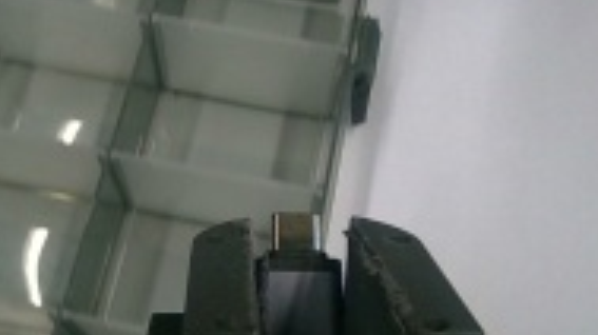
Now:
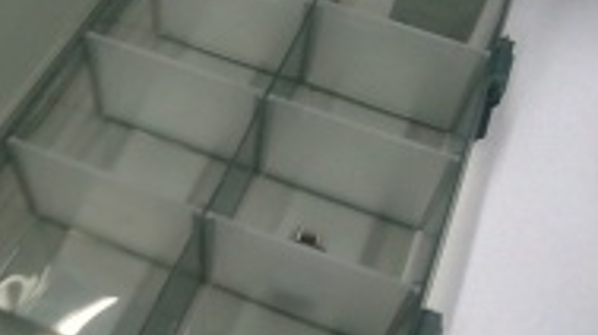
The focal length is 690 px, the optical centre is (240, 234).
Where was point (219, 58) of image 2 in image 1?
[72, 74]
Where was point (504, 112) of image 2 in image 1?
[383, 82]
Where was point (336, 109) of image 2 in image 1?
[206, 113]
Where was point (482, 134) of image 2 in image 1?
[360, 119]
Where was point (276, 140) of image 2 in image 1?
[136, 187]
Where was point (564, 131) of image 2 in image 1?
[451, 91]
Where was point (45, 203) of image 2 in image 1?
out of view
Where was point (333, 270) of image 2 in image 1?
out of view
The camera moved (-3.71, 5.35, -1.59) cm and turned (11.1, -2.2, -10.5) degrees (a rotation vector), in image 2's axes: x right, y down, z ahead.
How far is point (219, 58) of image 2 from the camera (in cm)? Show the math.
Match in image 1: (72, 74)
Lens distortion: small
Corrected for the turn = (72, 74) rotated by (-11.1, 2.2, 10.5) degrees = (123, 186)
Parallax in y = 186 - 58 = 128 px
Pixels from centre = 186 - 234 = -48 px
Depth = (focal length * move down - pixels from centre * move ahead) / parallax = (690 * 5.35 - (-48) * (-1.59)) / 128 = (3691.5 - 76.32) / 128 = 3615.18 / 128 = 28.2 cm
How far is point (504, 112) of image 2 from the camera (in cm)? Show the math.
Match in image 1: (383, 82)
Lens distortion: small
Corrected for the turn = (383, 82) rotated by (-11.1, 2.2, 10.5) degrees = (421, 247)
Parallax in y = 247 - 112 = 135 px
Pixels from centre = 247 - 234 = 13 px
Depth = (focal length * move down - pixels from centre * move ahead) / parallax = (690 * 5.35 - 13 * (-1.59)) / 135 = (3691.5 - (-20.67)) / 135 = 3712.17 / 135 = 27.5 cm
